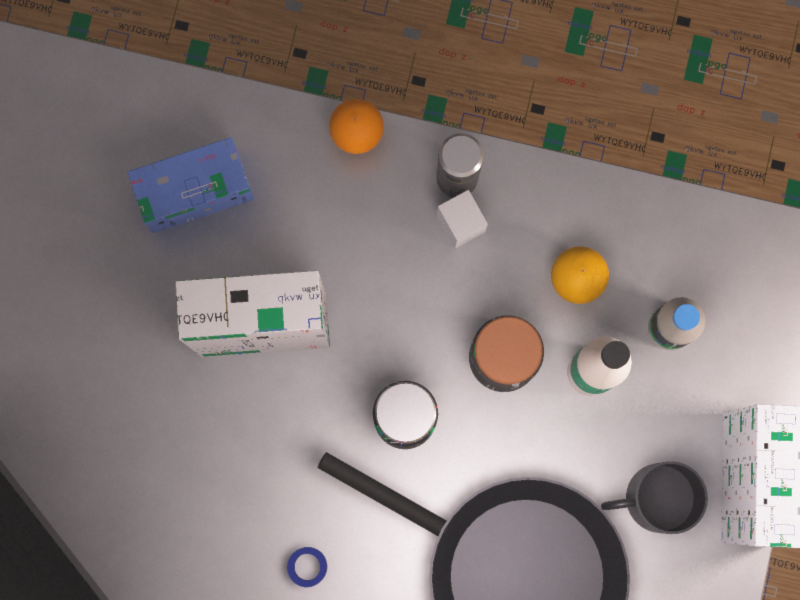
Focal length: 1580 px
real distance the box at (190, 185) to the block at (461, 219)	0.33 m.
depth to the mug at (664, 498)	1.94 m.
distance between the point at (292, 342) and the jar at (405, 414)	0.16 m.
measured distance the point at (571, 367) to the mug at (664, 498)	0.20 m.
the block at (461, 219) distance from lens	1.92 m.
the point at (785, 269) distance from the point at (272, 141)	0.67 m.
